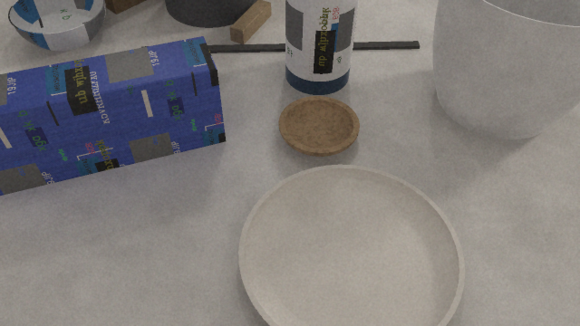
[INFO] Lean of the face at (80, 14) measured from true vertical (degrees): 89
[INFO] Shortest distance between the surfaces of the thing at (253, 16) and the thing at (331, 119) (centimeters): 10.2
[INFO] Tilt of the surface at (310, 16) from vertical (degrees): 0
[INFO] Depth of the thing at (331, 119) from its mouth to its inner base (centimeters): 1.0
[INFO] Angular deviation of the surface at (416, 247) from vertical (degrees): 90
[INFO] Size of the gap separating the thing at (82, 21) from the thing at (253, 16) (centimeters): 11.7
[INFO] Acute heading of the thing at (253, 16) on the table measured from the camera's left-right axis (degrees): 64
